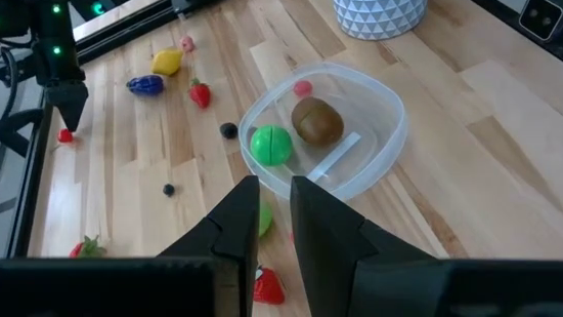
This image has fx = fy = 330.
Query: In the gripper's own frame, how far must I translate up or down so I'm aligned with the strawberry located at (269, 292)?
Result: Down: 19.2 centimeters
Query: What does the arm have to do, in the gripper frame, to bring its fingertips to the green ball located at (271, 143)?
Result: Right: 1.3 centimeters / down: 8.1 centimeters / forward: 25.4 centimeters
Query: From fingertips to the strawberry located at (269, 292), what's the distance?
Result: About 24.2 centimeters
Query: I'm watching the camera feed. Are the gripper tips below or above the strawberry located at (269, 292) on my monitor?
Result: Above
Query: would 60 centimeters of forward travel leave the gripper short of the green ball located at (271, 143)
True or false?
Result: False
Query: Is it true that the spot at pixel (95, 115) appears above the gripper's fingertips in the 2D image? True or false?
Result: True
